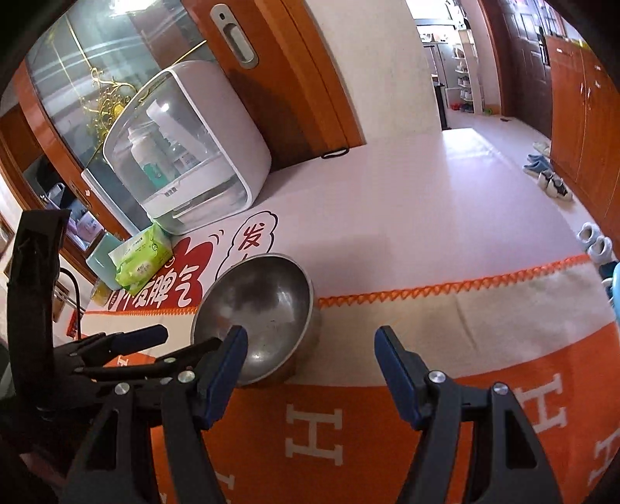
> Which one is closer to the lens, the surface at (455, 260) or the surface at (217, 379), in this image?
surface at (217, 379)
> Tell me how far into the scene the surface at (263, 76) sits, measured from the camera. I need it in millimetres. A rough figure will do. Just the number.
311
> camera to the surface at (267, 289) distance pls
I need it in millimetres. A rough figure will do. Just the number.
205
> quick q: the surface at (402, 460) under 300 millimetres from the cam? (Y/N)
Y
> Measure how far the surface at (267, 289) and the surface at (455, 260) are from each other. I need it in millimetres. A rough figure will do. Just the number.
171
